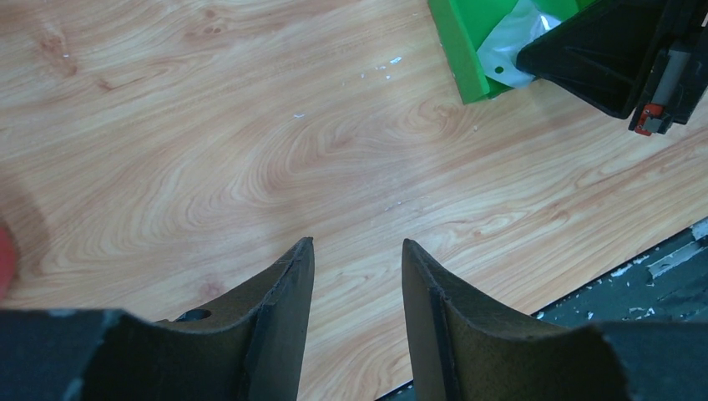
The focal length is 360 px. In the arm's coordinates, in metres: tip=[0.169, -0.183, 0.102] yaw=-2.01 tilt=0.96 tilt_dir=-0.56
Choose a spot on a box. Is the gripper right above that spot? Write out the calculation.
Box: pixel (464, 50)
Where the gripper would land: (332, 238)
Error right in the picture ≈ 0.083 m
Error up in the picture ≈ 0.126 m
Picture right, in the arm's axes = (cos(yaw), sin(yaw)) = (cos(-2.01), sin(-2.01)) = (-0.425, -0.905)
Picture up, in the arm's axes = (-sin(yaw), cos(yaw)) = (0.905, -0.425)
Move = error right × picture right + error up × picture up = 0.083 × (-0.425, -0.905) + 0.126 × (0.905, -0.425) = (0.079, -0.129) m
New position = tip + move = (0.169, -0.183) + (0.079, -0.129) = (0.248, -0.312) m
Distance to move = √(0.079² + (-0.129)²) = 0.151 m
Lined up (within 0.02 m)? 0.151 ≥ 0.02, so no
